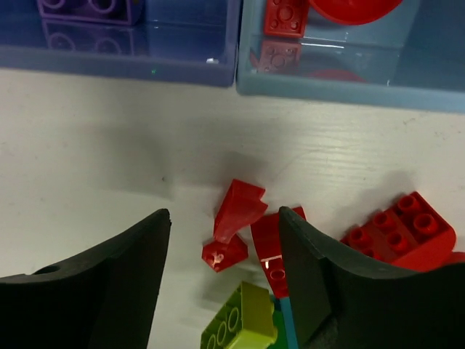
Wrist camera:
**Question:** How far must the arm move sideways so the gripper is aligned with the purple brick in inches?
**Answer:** Left by 1.5 in

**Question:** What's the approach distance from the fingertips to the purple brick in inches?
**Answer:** 0.8 in

